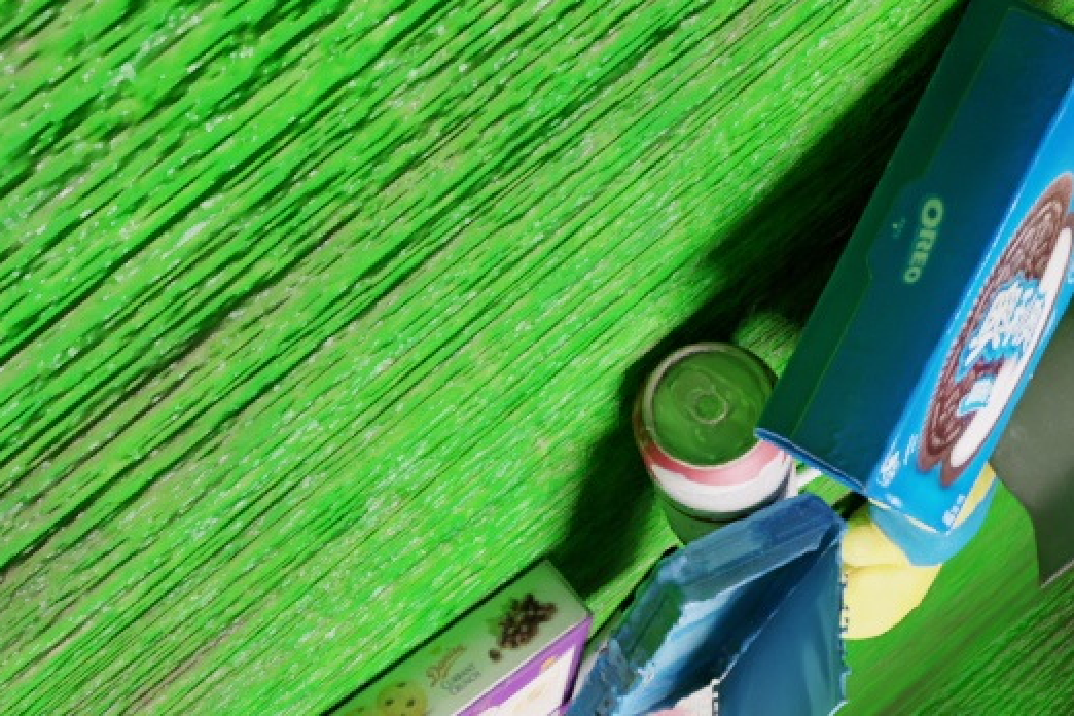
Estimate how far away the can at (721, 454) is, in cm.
85.9
